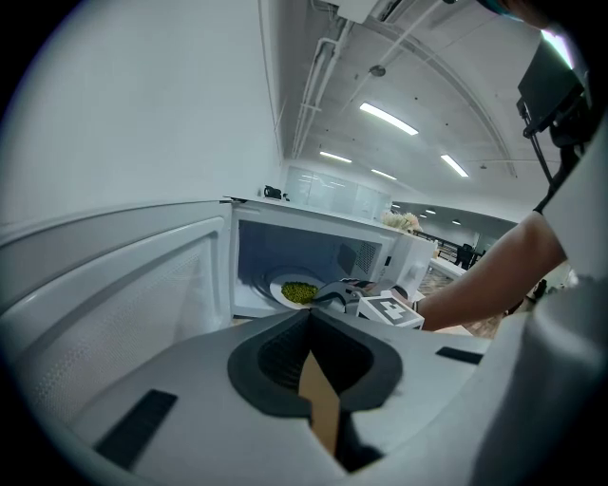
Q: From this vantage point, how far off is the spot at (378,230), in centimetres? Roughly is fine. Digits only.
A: 26
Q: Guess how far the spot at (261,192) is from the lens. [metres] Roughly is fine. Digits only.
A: 2.22
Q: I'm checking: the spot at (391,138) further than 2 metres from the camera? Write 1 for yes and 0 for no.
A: 1
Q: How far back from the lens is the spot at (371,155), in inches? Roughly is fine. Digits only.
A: 169
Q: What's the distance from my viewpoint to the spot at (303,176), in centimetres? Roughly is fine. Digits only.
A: 447
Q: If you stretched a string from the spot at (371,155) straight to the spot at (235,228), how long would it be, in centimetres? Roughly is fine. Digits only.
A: 562
